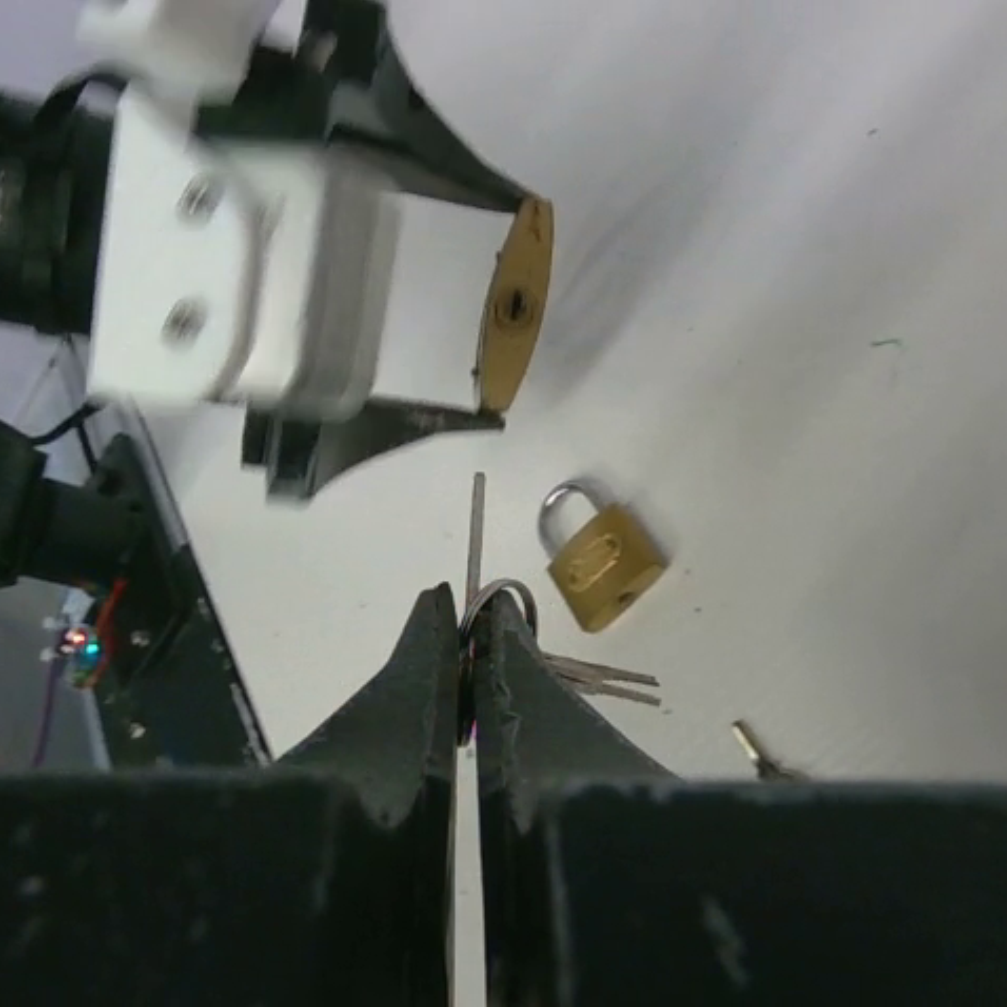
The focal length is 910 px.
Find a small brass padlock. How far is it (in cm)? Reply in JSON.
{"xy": [605, 569], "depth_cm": 32.3}
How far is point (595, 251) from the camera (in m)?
0.386
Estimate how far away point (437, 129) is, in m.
0.251
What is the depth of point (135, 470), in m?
0.619
